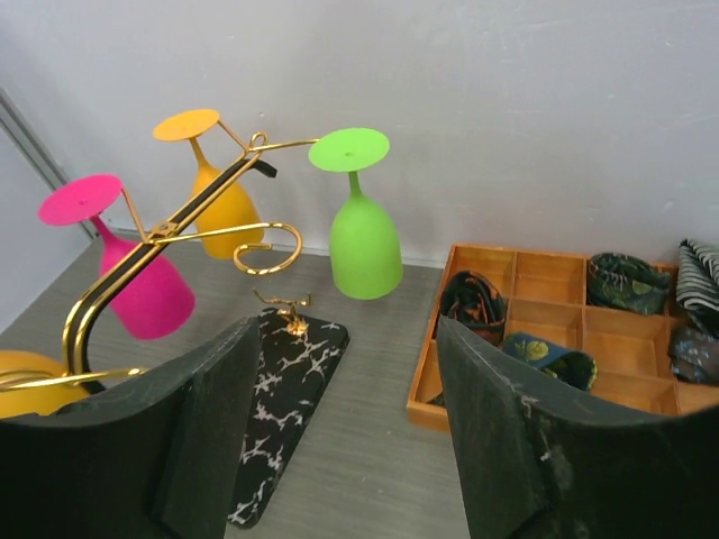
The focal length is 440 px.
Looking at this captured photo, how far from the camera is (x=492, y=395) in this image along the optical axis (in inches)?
3.65

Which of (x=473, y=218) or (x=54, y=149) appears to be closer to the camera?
(x=473, y=218)

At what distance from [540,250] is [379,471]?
0.36 m

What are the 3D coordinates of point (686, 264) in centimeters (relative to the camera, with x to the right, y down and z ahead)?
(37.6, -1.1, 49.2)

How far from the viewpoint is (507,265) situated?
2.025ft

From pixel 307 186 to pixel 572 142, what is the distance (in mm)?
364

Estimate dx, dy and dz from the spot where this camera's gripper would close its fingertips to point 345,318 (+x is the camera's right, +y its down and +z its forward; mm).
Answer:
(-9, 44, 479)

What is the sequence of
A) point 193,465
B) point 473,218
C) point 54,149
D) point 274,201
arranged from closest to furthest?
point 193,465 < point 473,218 < point 274,201 < point 54,149

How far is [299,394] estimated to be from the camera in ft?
1.75

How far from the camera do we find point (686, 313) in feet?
1.56

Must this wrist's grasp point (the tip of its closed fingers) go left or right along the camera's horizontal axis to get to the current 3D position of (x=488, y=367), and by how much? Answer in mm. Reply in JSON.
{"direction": "right", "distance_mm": 32}

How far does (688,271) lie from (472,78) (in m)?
0.32

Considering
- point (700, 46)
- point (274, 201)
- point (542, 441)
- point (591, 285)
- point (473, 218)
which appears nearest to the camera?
point (542, 441)

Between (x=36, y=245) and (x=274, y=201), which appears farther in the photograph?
(x=36, y=245)

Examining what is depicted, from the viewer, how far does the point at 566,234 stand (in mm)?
583

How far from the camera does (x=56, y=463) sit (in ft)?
0.17

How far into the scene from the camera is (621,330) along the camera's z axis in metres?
0.52

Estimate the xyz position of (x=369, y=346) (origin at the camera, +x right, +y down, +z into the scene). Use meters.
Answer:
(0.021, 0.096, 0.589)

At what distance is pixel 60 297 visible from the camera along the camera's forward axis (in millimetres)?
771

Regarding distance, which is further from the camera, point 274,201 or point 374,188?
point 274,201

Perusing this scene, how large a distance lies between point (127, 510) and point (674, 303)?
23.12 inches

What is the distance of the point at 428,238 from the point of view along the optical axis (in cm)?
66.6

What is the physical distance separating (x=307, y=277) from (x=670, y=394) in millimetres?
484

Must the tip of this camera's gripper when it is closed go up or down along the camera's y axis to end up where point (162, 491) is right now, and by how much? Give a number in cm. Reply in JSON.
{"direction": "down", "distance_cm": 2.0}

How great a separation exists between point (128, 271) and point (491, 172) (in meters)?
0.43

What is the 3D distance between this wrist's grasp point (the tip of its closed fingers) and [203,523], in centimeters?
7.2

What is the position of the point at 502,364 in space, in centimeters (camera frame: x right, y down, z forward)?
(3.4, 2.0, 9.9)
